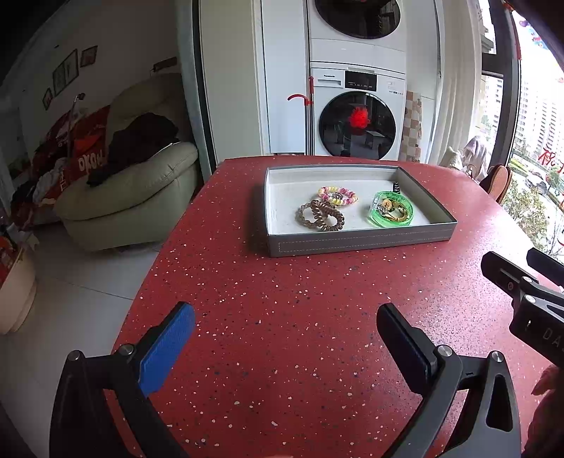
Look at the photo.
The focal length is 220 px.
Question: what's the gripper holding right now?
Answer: nothing, it's empty

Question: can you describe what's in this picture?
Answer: a robot gripper is over a red table with a shallow tray of bands and bracelet-like items on it, with stacked white laundry machines, an armchair and a big window in the background.

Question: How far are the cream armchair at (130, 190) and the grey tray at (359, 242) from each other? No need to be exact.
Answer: 99 centimeters

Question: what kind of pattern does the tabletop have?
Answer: it's covered in small light and dark speckles.

